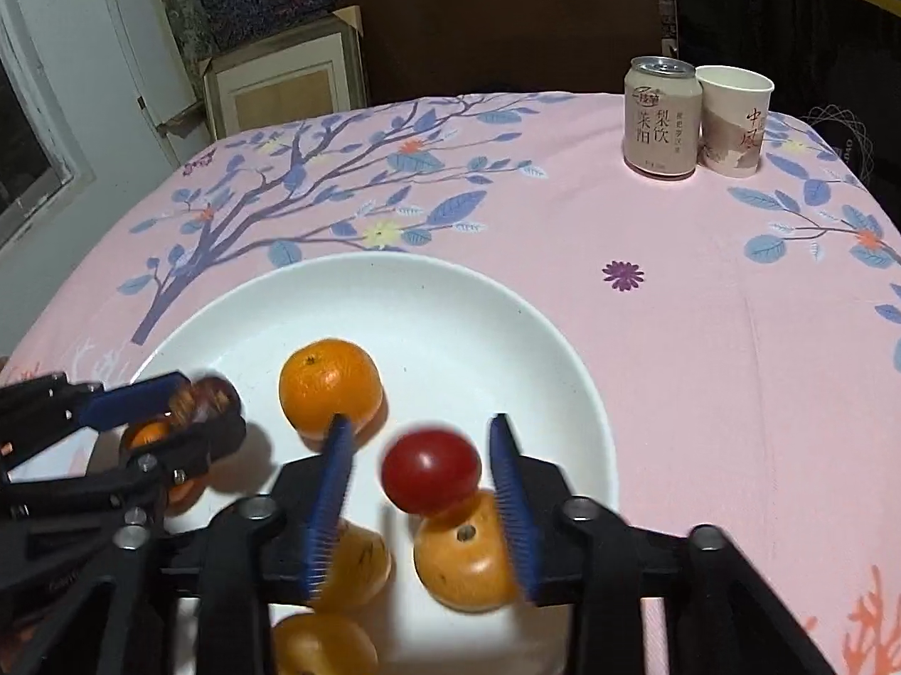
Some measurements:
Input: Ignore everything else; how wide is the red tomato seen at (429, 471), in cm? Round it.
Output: 3 cm
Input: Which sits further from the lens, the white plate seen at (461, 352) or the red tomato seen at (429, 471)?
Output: the white plate
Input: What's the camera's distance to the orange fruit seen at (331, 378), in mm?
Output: 179 mm
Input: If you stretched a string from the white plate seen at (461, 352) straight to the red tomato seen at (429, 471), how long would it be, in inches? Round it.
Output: 4 in
